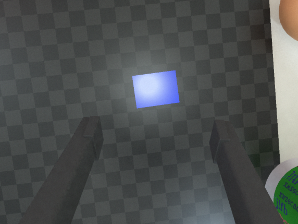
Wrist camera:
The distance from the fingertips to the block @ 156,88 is 3.6 centimetres.
